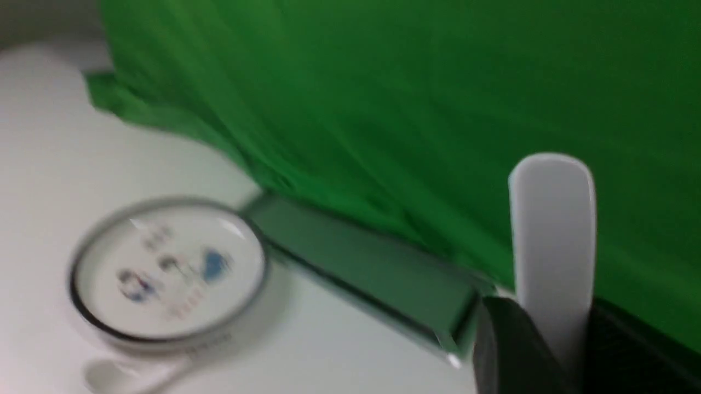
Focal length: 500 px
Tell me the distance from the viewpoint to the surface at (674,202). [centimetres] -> About 43.0 cm.
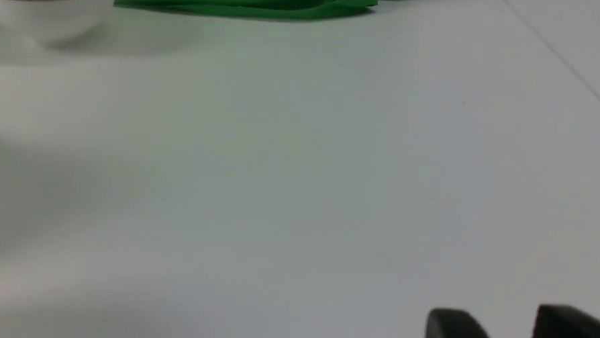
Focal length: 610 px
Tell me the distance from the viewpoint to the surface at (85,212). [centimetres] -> About 35.2 cm.
